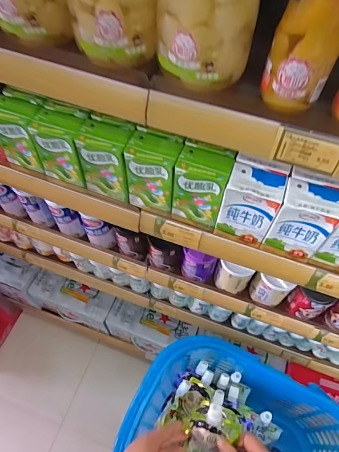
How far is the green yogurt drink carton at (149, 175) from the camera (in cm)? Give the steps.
Opposite edges: (156, 132), (141, 208)
Physical size ≈ 10.3 cm
Apparent size = √((156 − 141)² + (208 − 132)²) = 77 px
Focal length ≈ 340 px
Depth = focal length × physical size / apparent size = 340 × 10.3 / 77 = 45.5 cm
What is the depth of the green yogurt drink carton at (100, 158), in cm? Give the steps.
Opposite edges: (105, 117), (105, 196)
Physical size ≈ 10.9 cm
Apparent size = 196 − 117 = 79 px
Depth = focal length × physical size / apparent size = 340 × 10.9 / 79 = 46.9 cm
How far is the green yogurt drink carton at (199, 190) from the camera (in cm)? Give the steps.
Opposite edges: (210, 145), (186, 222)
Physical size ≈ 10.4 cm
Apparent size = √((210 − 186)² + (222 − 145)²) = 81 px
Depth = focal length × physical size / apparent size = 340 × 10.4 / 81 = 43.7 cm
